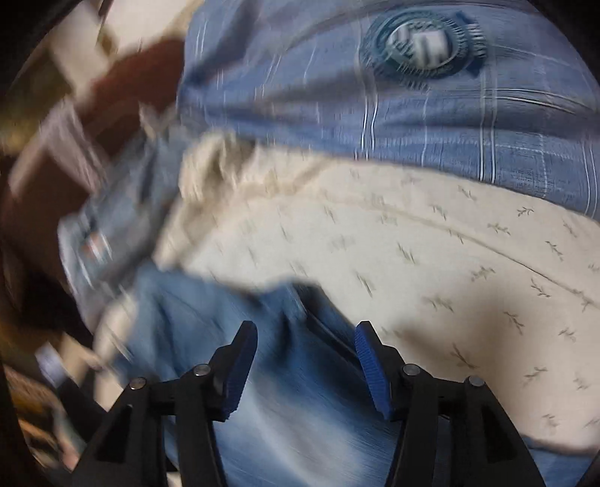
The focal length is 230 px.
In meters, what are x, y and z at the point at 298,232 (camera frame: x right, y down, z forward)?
(-0.006, -0.034, 0.265)

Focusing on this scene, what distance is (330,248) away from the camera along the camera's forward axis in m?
0.233

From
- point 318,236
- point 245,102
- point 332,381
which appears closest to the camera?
point 332,381

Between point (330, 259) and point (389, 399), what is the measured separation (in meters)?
0.169

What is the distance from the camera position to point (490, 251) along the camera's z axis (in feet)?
0.519

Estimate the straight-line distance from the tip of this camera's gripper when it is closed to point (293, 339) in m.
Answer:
0.043

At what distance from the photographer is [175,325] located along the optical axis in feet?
0.674

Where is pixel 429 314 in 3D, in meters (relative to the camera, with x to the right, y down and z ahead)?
(0.100, 0.042, 0.160)

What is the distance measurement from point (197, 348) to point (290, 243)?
15.1cm

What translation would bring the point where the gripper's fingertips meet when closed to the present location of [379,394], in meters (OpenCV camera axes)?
(0.028, 0.014, -0.056)

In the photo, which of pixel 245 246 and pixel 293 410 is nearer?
pixel 293 410

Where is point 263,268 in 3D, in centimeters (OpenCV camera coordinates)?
(-4.5, 0.7, 25.7)

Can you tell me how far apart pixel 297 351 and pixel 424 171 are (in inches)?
9.10

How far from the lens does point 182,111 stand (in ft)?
1.356

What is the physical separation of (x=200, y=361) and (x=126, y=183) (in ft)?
1.416

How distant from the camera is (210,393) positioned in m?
0.067

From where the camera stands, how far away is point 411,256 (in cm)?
19.2

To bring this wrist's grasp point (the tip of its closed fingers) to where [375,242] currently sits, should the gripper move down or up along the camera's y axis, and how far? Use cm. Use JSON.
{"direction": "up", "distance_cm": 5.4}

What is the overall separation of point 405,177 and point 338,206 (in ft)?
0.291

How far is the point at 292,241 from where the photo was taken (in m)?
0.261

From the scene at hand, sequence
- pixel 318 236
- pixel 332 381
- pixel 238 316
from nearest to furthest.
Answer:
1. pixel 332 381
2. pixel 238 316
3. pixel 318 236

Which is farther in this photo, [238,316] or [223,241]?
[223,241]

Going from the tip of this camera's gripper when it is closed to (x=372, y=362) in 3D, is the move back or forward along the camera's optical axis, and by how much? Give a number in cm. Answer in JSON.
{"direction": "back", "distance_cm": 4.2}

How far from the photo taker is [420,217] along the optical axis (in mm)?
205

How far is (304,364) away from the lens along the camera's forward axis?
154mm

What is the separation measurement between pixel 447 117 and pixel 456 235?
142mm

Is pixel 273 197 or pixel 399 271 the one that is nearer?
pixel 399 271
